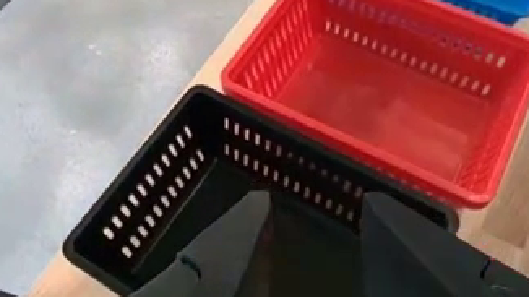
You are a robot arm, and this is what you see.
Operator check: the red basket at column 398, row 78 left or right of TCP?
Right

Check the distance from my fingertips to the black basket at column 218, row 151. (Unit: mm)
223 mm

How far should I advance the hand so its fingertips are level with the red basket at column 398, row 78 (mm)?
274 mm

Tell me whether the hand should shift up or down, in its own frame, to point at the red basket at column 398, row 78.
Down

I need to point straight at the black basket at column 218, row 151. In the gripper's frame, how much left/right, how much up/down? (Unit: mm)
Left: 48 mm and down: 71 mm

